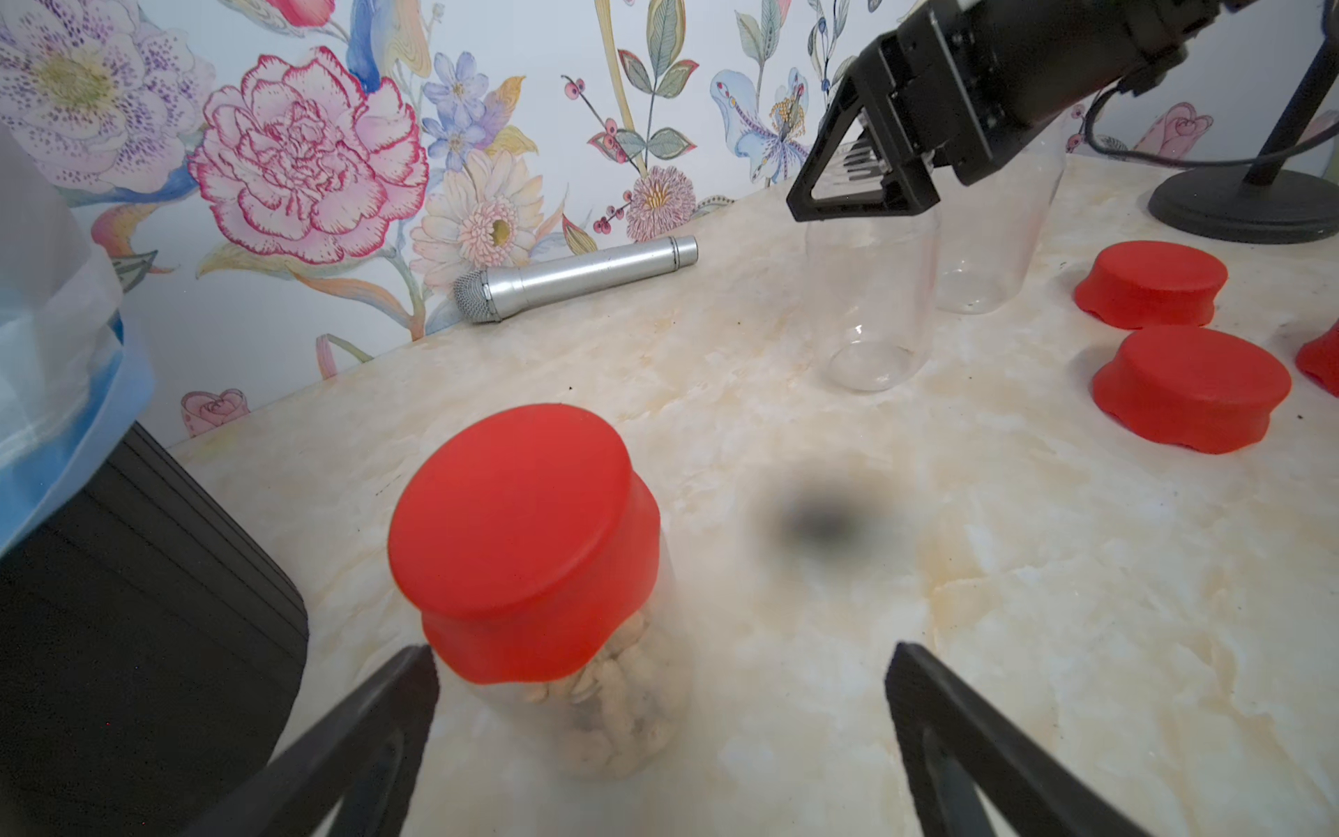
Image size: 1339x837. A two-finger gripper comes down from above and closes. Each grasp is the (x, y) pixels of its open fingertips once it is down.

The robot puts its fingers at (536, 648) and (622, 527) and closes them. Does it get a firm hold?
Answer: No

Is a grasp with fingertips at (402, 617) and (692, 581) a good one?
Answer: Yes

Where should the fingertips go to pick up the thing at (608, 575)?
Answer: [[405, 657], [669, 477]]

